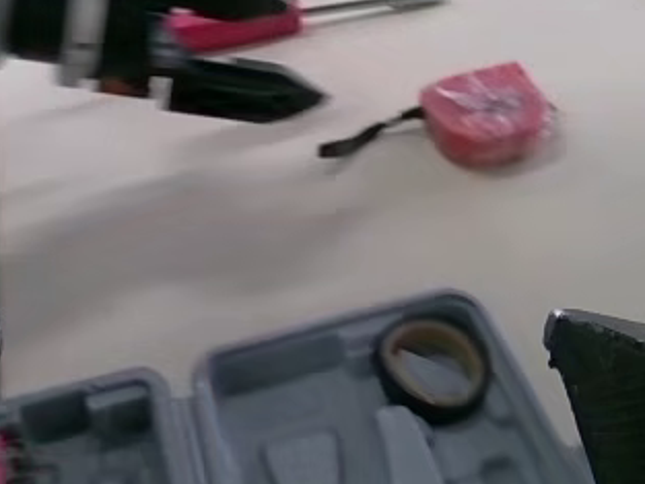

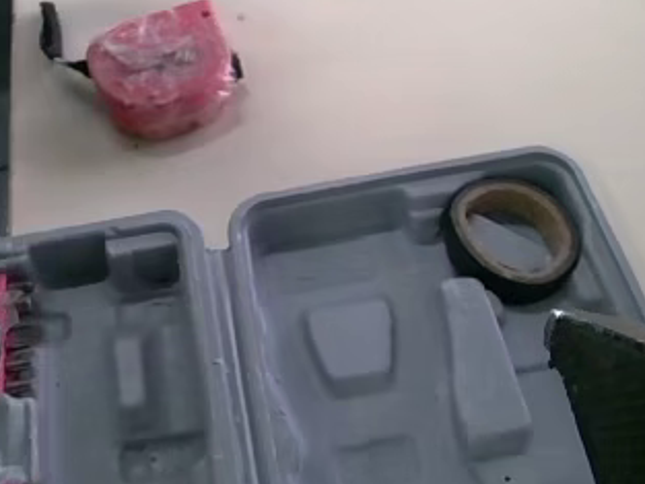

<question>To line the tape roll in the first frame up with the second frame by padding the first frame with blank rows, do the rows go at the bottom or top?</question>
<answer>Bottom</answer>
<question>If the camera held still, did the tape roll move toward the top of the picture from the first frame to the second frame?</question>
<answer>Yes</answer>
